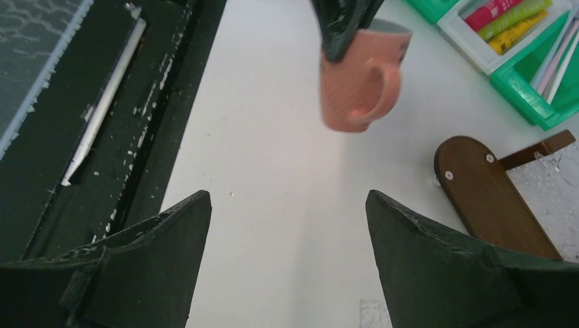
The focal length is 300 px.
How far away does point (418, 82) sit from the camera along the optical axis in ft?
1.50

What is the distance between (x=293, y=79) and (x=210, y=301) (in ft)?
0.95

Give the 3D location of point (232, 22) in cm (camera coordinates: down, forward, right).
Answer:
(-20.3, 42.1, -8.6)

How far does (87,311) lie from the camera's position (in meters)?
0.06

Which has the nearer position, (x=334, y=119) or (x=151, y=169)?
(x=334, y=119)

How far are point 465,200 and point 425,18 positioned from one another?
1.091 ft

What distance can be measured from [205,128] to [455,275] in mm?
325

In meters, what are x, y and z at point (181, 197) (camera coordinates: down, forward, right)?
(0.037, 0.319, -0.120)

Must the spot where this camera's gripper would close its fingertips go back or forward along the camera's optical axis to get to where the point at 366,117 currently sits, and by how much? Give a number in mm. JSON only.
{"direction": "forward", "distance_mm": 80}

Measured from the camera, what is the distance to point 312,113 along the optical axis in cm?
39.5

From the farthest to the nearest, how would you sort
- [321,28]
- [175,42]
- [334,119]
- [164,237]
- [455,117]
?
[455,117], [175,42], [334,119], [321,28], [164,237]

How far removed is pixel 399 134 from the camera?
412 mm

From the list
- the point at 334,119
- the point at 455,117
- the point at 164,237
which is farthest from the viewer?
the point at 455,117

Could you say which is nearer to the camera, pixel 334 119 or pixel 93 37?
pixel 334 119

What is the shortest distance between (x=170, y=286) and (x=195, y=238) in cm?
2.9

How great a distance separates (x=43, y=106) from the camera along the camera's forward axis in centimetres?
31.6

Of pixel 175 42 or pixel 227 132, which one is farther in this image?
pixel 175 42

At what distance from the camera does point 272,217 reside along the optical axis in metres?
0.33

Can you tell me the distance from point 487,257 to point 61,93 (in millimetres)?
411

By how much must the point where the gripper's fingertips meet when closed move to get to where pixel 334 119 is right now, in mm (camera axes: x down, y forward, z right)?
(-56, 107, 39)

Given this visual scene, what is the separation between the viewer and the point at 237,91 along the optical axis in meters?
0.38

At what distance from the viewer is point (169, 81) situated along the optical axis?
369mm

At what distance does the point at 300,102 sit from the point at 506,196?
0.30 metres

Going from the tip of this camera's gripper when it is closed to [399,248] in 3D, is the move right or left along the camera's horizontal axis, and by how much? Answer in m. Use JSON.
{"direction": "right", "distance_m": 0.040}

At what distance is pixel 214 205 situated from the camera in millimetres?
323

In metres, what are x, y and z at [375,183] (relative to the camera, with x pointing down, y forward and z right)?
(0.025, 0.377, 0.107)

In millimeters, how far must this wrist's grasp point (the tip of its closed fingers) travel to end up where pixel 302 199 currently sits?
200
